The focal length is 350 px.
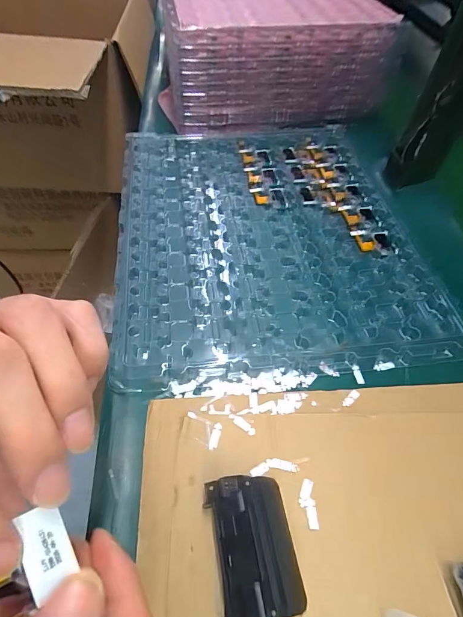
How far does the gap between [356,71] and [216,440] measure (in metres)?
0.53

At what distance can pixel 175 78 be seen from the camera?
478 millimetres

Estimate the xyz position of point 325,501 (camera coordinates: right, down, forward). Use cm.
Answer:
(6.0, 12.4, 22.0)

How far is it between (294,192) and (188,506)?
35.2cm

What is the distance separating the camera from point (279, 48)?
476 millimetres

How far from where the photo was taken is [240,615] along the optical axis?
0.550 ft

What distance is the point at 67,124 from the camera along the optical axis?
0.63 meters

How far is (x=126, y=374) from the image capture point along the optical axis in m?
0.27

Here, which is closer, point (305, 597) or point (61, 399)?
point (61, 399)

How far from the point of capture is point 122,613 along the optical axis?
12.7 centimetres

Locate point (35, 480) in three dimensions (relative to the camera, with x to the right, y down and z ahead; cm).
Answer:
(-6.1, 5.3, 10.4)

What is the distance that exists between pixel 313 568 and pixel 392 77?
59.9cm

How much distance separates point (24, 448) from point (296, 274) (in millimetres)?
288

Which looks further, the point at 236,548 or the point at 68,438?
the point at 236,548

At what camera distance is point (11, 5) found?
2.642ft

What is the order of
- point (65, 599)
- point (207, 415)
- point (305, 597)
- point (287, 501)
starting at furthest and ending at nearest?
point (207, 415), point (287, 501), point (305, 597), point (65, 599)

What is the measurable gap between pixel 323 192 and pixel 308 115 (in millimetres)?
164

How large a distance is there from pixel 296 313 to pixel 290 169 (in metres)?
0.23

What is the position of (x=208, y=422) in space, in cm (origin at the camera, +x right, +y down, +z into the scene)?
(-1.7, 8.2, 24.6)

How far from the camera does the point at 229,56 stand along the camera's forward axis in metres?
0.47

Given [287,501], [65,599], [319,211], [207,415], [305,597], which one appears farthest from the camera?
[319,211]

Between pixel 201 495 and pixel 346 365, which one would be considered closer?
pixel 201 495

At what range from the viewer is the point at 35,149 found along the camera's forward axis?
659 mm
